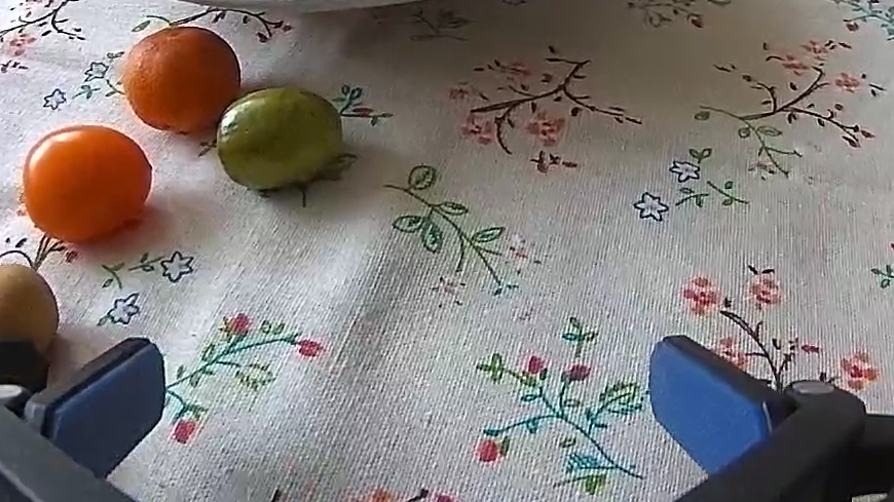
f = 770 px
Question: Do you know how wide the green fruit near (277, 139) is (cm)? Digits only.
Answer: 3.4

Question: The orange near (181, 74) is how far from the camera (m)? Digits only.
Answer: 0.219

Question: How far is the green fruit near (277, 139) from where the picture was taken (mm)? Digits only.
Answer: 200

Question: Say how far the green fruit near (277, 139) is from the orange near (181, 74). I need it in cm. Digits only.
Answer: 4.3

